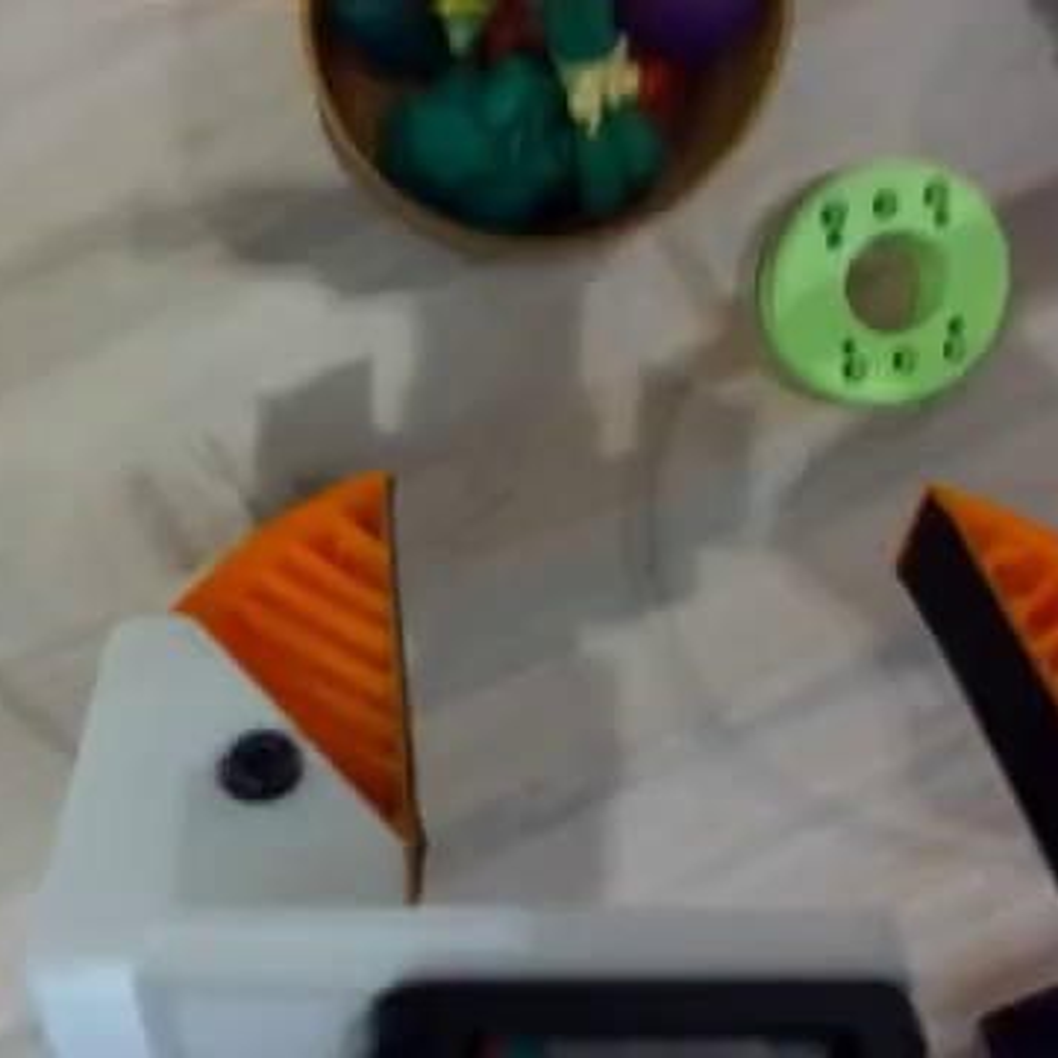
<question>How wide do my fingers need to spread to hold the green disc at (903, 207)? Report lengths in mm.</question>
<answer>97 millimeters</answer>
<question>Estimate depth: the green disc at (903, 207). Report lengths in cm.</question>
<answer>40.4 centimeters</answer>
